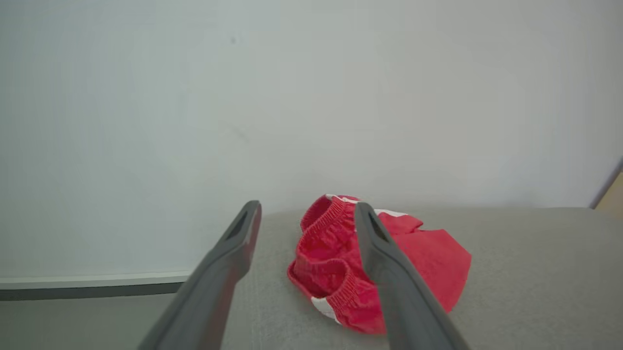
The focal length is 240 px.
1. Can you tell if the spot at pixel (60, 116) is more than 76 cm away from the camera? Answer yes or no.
No
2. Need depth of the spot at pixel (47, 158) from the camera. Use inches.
16.3 in
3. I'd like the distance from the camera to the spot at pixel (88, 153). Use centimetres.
42.7 cm
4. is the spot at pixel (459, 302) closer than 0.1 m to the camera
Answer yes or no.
No
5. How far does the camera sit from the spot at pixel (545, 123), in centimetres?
63.1 cm
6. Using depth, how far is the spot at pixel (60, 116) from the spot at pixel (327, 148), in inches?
19.3 in
